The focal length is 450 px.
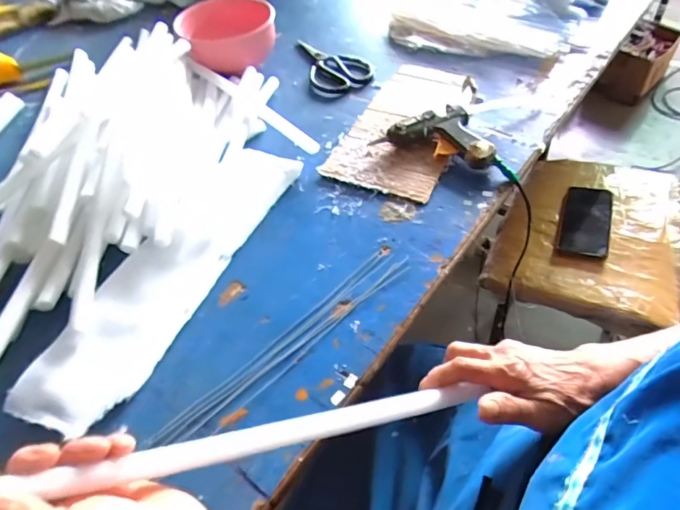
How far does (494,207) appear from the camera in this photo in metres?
0.52

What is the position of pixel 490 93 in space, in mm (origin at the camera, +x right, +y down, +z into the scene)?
(222, -236, 644)

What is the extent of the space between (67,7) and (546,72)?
879mm

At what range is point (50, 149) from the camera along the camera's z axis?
54.8 cm

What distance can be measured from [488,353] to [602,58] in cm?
56.5

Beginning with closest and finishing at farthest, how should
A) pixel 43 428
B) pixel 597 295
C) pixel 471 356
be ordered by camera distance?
pixel 471 356 → pixel 43 428 → pixel 597 295

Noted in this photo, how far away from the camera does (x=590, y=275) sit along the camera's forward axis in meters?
0.66

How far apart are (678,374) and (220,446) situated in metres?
0.27

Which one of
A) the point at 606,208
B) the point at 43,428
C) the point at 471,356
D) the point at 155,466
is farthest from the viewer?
the point at 606,208

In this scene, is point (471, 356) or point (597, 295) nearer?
point (471, 356)

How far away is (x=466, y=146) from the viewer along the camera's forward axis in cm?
55.1

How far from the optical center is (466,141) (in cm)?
55.0

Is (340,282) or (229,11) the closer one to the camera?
(340,282)

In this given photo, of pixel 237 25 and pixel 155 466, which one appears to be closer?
pixel 155 466

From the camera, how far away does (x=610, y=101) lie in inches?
55.03

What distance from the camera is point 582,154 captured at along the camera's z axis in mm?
1438

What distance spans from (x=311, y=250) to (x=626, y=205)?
1.890 feet

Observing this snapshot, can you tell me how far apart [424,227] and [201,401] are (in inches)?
11.21

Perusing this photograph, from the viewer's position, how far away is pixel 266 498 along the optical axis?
0.36m

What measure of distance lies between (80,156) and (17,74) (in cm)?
36.1

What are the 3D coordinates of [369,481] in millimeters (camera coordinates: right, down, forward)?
(36, 258, 512)

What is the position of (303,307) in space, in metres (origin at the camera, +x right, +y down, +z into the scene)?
(-0.034, 0.054, 0.470)

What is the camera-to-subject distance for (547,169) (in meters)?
0.82
